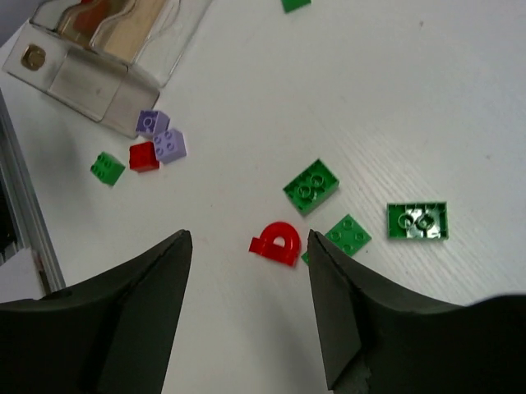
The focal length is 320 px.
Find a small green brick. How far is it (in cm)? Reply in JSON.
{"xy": [107, 168], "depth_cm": 41.6}
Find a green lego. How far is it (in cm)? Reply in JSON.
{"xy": [311, 188], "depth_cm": 31.9}
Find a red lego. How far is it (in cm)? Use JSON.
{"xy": [143, 160], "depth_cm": 39.4}
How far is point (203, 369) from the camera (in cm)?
34.0
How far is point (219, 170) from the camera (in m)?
0.38
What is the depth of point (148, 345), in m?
0.10
